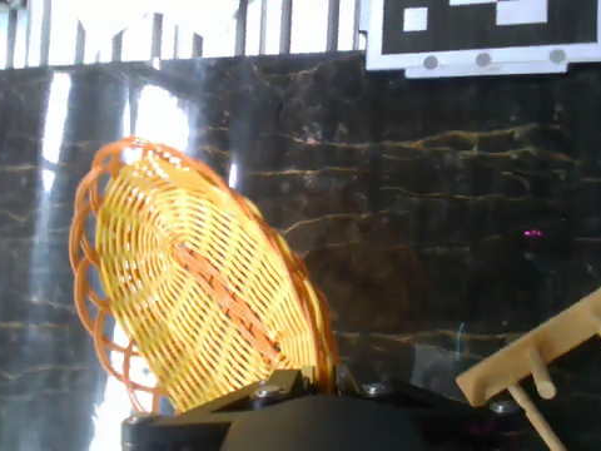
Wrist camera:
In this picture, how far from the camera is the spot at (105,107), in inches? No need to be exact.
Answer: 20 inches.
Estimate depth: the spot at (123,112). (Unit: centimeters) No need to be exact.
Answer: 51 centimeters.
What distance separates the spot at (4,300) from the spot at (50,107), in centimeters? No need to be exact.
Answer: 18 centimeters.
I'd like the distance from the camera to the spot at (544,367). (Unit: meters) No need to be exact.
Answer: 0.33 meters.
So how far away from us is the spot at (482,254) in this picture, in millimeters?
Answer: 403 millimeters.
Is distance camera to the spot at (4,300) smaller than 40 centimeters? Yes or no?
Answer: No.
